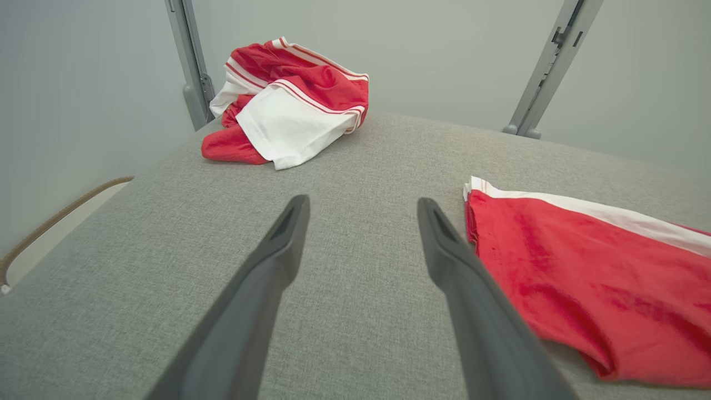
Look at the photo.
measured depth of the point at 629,215: 26.1 cm
measured depth of the point at 298,66: 37.8 cm
measured depth of the point at 156,240: 23.5 cm
measured depth of the point at 166,208: 26.4 cm
measured depth of the point at 507,210: 25.5 cm
